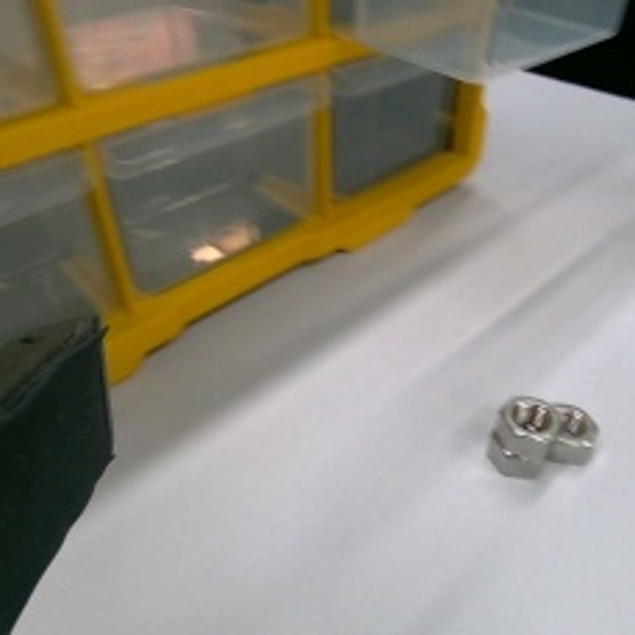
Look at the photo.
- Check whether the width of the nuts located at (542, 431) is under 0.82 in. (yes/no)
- No.
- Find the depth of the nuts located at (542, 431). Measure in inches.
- Approximately 9 in.
